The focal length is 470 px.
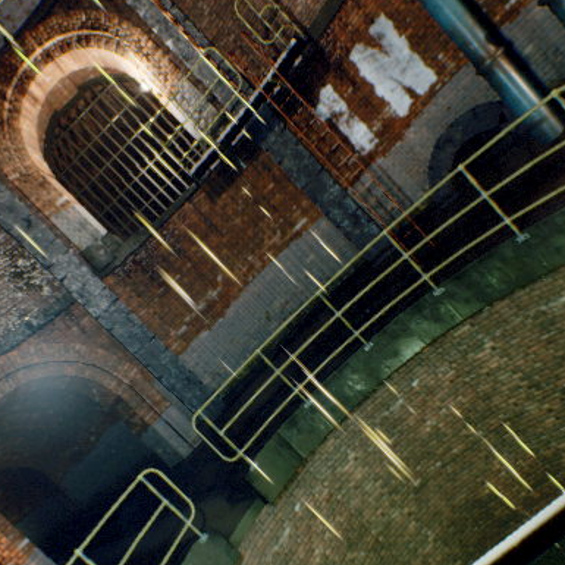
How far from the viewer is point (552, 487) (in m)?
8.28

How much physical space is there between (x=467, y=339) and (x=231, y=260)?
5.80 meters

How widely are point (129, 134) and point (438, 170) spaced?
1256 cm

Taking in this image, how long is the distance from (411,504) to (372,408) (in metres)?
1.93

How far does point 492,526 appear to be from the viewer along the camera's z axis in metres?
8.44

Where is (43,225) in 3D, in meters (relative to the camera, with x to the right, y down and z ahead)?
(-5.42, -1.21, 10.72)

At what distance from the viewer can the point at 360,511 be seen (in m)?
8.04

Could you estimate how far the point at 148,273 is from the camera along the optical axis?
11.2 meters

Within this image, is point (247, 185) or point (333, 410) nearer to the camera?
point (333, 410)

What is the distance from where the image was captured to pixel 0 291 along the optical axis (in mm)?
10007

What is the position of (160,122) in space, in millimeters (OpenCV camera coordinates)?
(-4953, -6222, 19962)

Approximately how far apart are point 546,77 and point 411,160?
261cm

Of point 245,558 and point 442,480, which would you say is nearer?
point 245,558

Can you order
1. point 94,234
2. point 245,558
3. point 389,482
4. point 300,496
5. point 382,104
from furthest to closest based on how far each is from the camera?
point 94,234
point 382,104
point 389,482
point 300,496
point 245,558

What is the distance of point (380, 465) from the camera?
8274 millimetres

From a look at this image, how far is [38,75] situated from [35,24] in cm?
103

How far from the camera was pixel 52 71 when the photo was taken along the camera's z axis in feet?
38.5

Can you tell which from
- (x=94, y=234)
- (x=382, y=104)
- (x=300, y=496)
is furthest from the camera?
(x=94, y=234)

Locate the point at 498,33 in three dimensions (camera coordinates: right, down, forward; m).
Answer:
(3.60, -4.08, 8.83)

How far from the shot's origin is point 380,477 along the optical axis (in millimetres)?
8232

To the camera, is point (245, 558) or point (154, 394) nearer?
point (245, 558)

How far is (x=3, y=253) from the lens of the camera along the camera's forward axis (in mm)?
10368

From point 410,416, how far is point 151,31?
9.88 m
